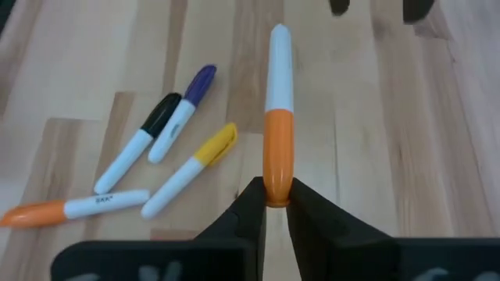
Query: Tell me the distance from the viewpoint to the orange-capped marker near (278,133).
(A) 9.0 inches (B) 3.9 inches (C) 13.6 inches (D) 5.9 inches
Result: (B)
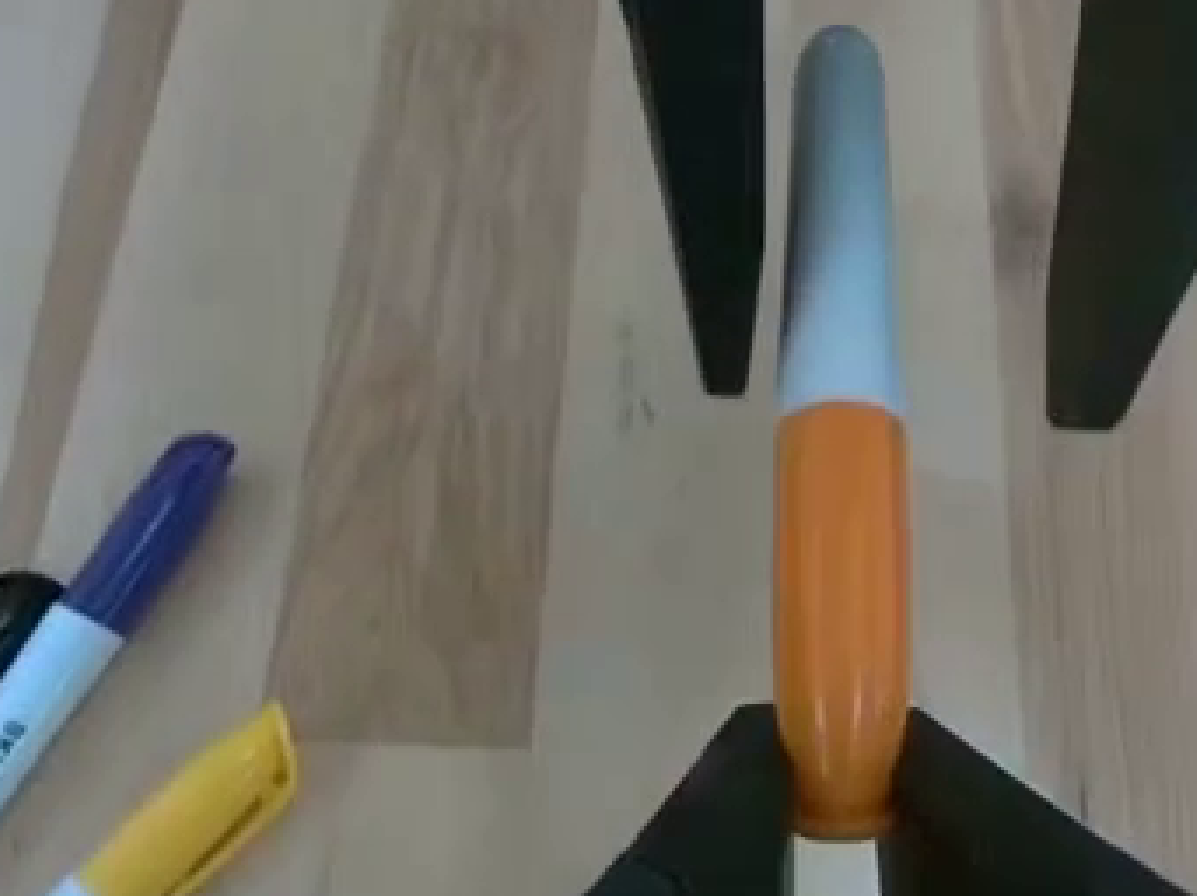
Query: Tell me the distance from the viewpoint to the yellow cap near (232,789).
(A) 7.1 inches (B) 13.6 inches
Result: (A)
